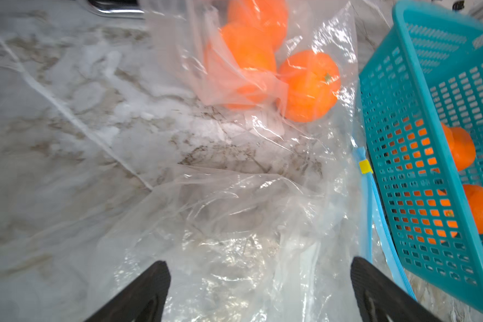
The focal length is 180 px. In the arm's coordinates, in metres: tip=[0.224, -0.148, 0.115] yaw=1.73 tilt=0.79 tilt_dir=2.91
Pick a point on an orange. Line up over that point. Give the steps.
Orange: at (310, 70)
Spot straight below the gripper: (223, 241)
Gap right in the picture ≈ 0.069 m
Gap up in the picture ≈ 0.159 m
Picture right, in the arm's axes = (cos(yaw), sin(yaw)) = (cos(1.73), sin(1.73)) = (-0.159, 0.987)
Picture up, in the arm's axes = (-sin(yaw), cos(yaw)) = (-0.987, -0.159)
Move = gap right × picture right + gap up × picture up = 0.069 × (-0.159, 0.987) + 0.159 × (-0.987, -0.159) = (-0.168, 0.043) m
New position = tip + move = (0.224, -0.148) + (-0.168, 0.043) = (0.056, -0.105) m
Distance to move = √((-0.168)² + 0.043²) = 0.173 m
Lined up before the move (within 0.02 m)? 0.173 ≥ 0.02, so no
